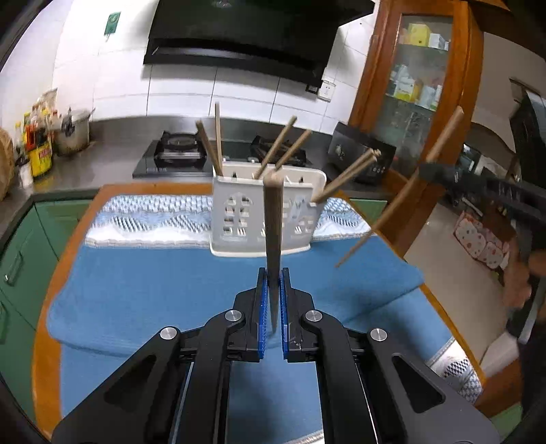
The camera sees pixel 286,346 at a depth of 67 mm.
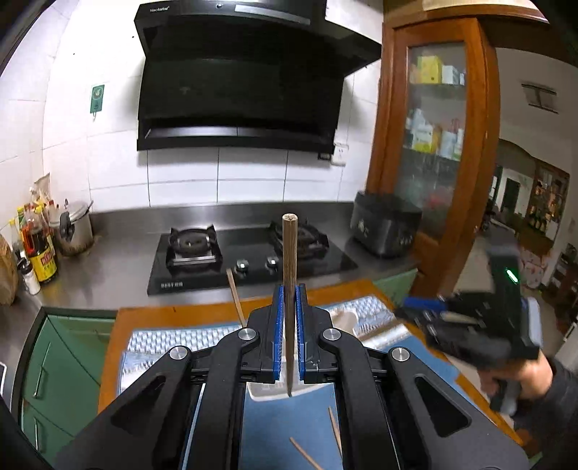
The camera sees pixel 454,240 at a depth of 783 mm.
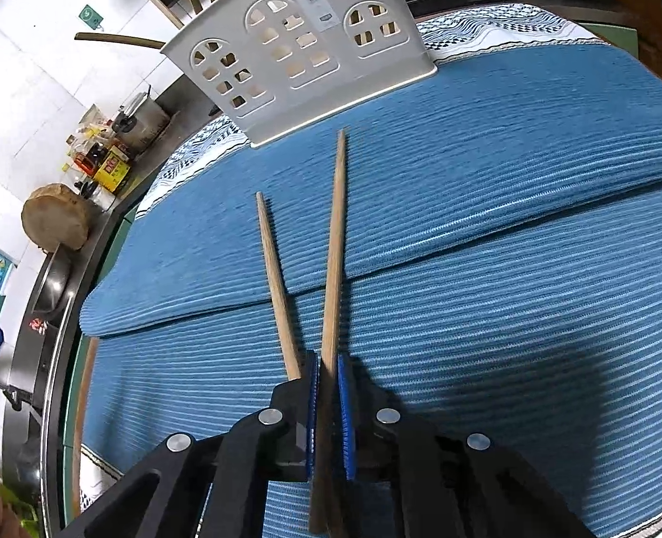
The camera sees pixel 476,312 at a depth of 110 mm.
